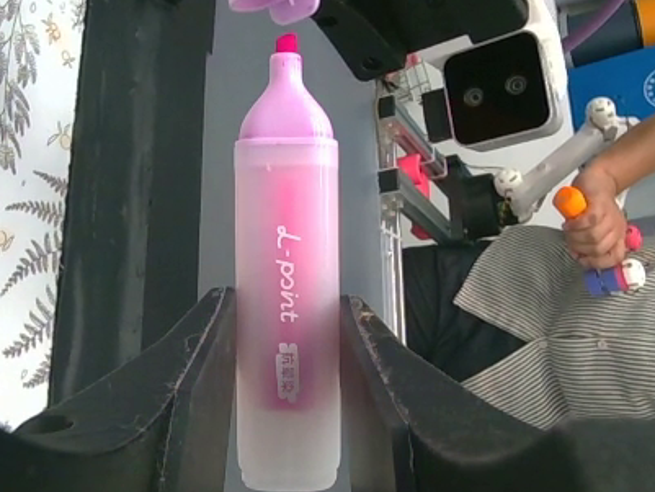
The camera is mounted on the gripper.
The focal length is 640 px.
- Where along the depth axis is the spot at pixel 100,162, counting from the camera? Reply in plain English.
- It's 37.5 centimeters away.
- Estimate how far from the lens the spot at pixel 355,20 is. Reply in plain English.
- About 22.9 centimeters.
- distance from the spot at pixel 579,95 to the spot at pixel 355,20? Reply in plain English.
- 237.6 centimeters or so.
